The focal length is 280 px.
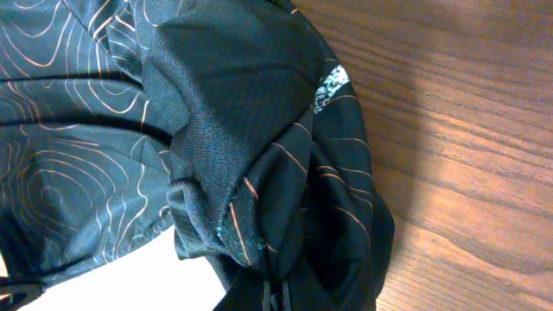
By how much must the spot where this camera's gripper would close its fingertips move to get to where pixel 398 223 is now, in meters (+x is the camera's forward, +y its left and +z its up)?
(0.090, -0.083, -0.011)

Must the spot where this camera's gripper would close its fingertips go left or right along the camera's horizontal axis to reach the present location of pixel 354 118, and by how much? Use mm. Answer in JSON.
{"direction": "right", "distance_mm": 46}

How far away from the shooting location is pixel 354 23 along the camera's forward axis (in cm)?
16.7

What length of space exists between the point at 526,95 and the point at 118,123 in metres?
0.28

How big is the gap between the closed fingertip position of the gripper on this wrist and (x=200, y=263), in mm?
173

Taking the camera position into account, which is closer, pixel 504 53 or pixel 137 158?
pixel 504 53

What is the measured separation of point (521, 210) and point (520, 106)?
6.0 centimetres

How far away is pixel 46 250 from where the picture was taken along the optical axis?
0.29 metres

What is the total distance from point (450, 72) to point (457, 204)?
8.0cm

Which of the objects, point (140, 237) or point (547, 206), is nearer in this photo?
point (547, 206)

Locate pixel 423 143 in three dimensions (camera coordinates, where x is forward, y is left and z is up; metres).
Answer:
(0.170, -0.091, 0.006)

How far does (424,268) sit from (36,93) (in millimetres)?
350

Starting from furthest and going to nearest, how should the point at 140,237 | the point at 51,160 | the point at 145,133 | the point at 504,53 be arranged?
the point at 51,160
the point at 140,237
the point at 145,133
the point at 504,53

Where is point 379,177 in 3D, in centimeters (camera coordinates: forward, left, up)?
(18.2, -6.9, -1.5)

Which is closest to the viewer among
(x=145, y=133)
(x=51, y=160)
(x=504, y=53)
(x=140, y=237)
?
(x=504, y=53)

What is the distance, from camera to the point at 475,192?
16.7 cm

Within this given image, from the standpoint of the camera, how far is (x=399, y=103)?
0.17 meters

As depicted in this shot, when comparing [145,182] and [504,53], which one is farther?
[145,182]

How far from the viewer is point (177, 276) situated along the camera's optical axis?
256 mm

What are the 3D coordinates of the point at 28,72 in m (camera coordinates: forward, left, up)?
(0.249, 0.220, 0.074)

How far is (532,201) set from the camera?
0.523 feet

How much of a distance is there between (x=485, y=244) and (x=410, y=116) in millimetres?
93

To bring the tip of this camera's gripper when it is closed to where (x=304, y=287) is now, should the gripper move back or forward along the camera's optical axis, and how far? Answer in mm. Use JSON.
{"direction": "back", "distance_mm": 34}

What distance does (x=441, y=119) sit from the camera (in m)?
0.16

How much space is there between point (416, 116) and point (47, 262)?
370mm

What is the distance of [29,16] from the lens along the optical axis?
22.9 cm

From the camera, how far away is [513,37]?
0.478 ft
